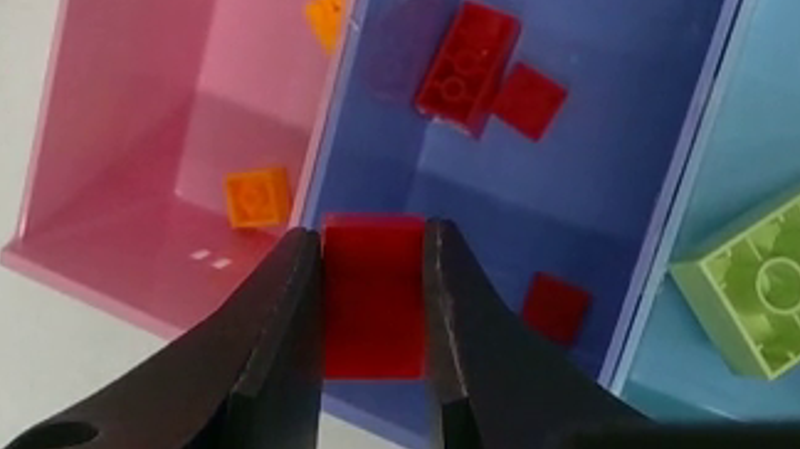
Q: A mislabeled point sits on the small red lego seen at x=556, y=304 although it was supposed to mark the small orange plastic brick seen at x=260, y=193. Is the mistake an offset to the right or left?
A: right
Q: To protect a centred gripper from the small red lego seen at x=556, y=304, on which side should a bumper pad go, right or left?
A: right
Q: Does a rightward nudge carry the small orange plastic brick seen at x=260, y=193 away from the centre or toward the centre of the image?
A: toward the centre
